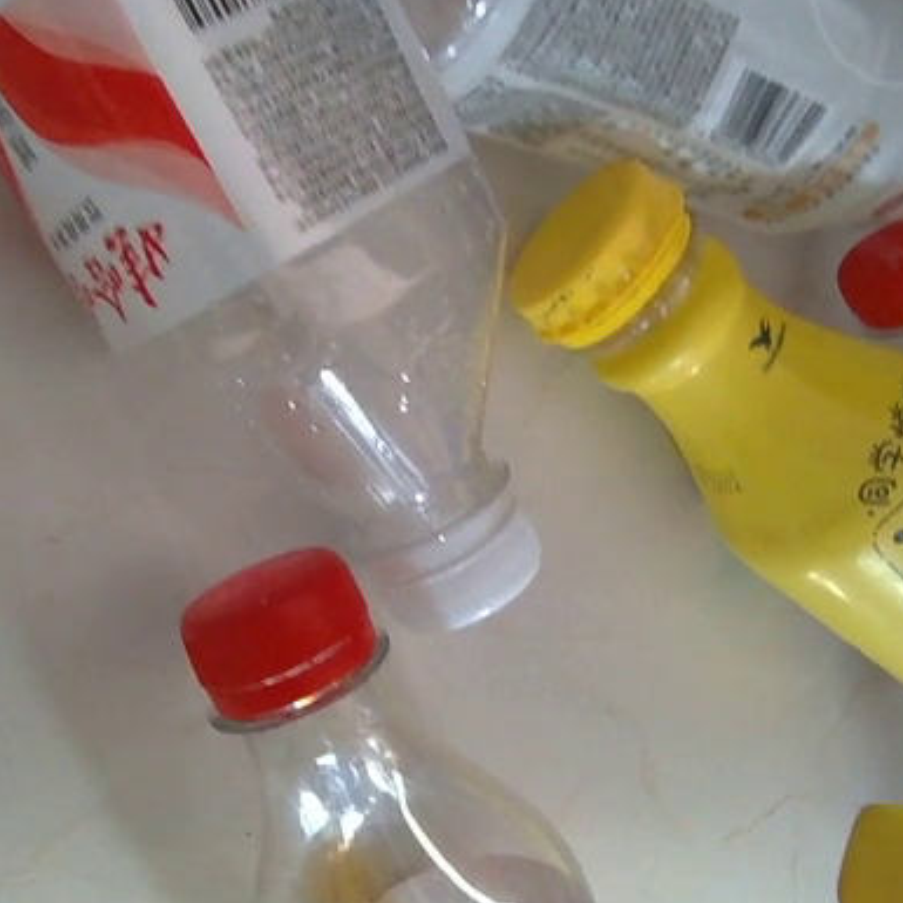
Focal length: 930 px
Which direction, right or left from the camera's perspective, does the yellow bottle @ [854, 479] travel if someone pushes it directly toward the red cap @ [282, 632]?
left
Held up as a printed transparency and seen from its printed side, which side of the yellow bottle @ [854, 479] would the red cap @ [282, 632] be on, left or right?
left
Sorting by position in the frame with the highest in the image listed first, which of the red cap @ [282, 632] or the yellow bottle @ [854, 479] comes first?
the yellow bottle
